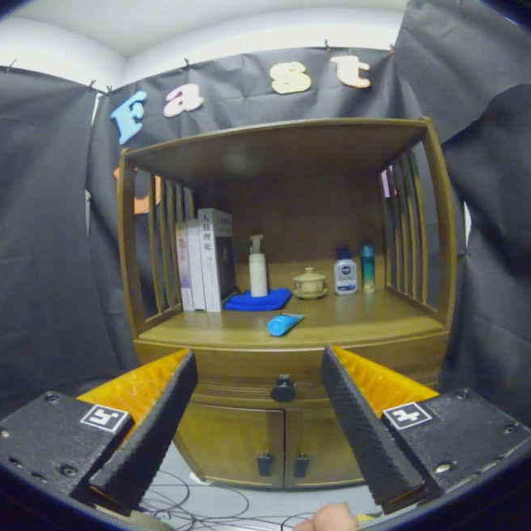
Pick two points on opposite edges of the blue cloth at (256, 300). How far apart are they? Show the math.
Physical size ≈ 15.4 cm
Opposite edges: (224, 304), (290, 297)
Size in pixels = √((290 − 224)² + (304 − 297)²) = 66 px
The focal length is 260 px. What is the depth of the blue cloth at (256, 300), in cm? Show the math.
Distance from the camera = focal length × physical size ÷ size in pixels = 260 × 15.4 ÷ 66 = 60.7 cm
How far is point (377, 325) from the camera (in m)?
0.391
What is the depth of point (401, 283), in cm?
53.7
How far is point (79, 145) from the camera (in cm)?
99.0
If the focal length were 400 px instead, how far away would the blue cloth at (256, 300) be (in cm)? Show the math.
Distance from the camera = focal length × physical size ÷ size in pixels = 400 × 15.4 ÷ 66 = 93.3 cm
